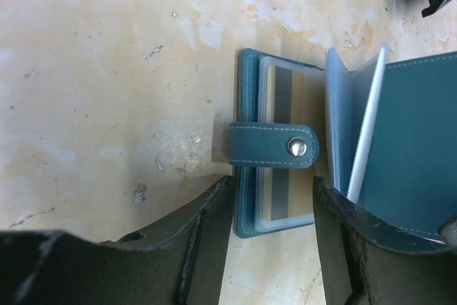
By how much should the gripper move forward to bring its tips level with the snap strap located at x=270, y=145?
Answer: Around 0.9 cm
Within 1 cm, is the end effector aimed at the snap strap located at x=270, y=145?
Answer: Nope
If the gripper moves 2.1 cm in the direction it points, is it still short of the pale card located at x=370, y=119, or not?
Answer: Yep
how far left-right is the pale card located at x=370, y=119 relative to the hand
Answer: 5.8 cm right
